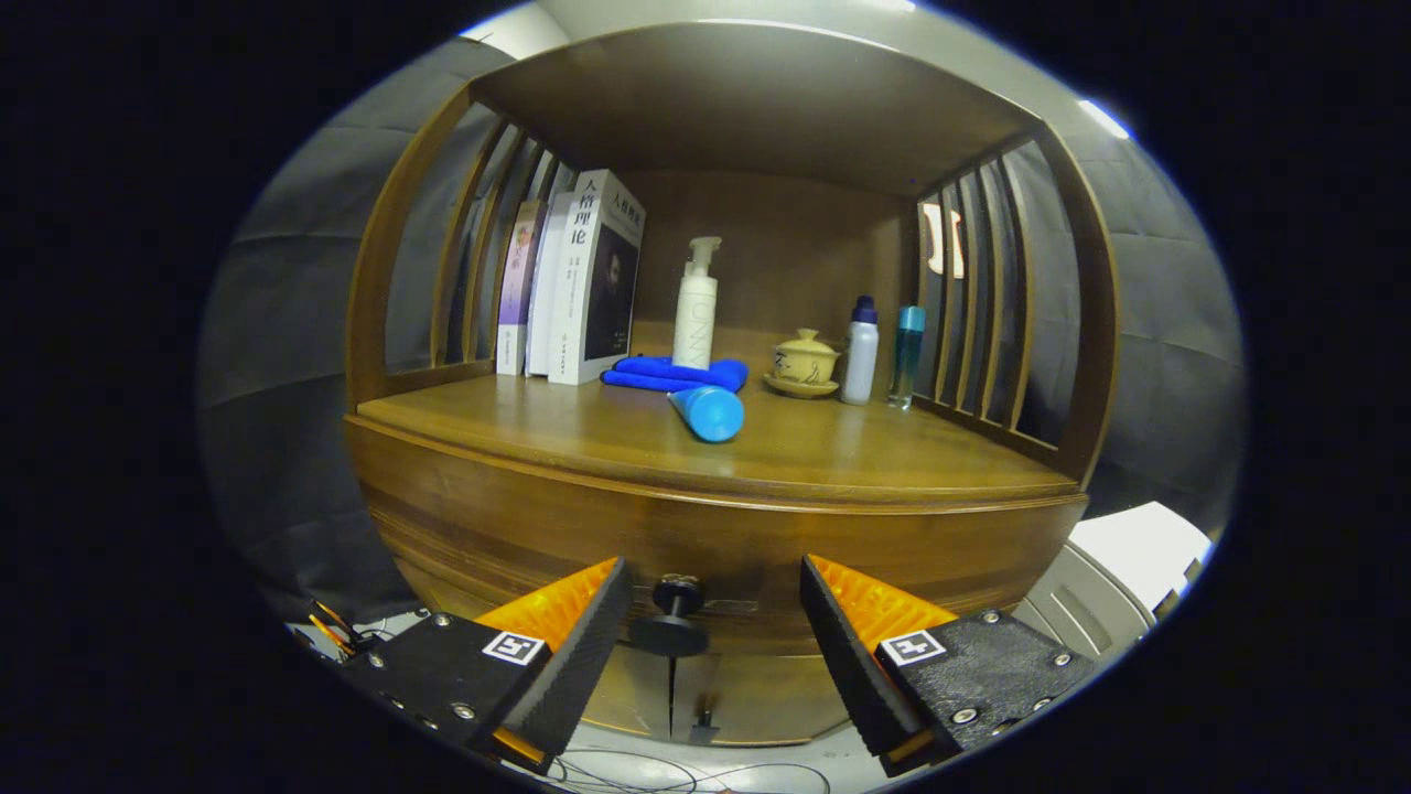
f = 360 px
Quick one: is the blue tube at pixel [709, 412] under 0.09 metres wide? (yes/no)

Yes

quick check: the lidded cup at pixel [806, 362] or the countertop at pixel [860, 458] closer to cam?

The countertop

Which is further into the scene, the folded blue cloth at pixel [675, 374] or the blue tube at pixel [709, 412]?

The folded blue cloth

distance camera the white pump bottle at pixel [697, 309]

About 38 centimetres

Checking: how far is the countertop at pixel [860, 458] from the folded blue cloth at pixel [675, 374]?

About 21 centimetres

